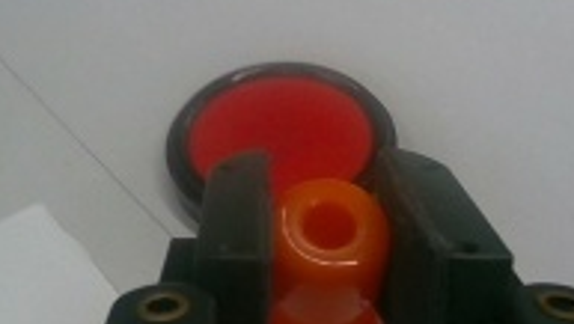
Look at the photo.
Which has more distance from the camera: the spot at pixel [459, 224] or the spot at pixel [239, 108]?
spot at pixel [239, 108]

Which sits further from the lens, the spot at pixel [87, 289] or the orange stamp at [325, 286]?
spot at pixel [87, 289]

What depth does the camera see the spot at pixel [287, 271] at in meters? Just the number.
0.092

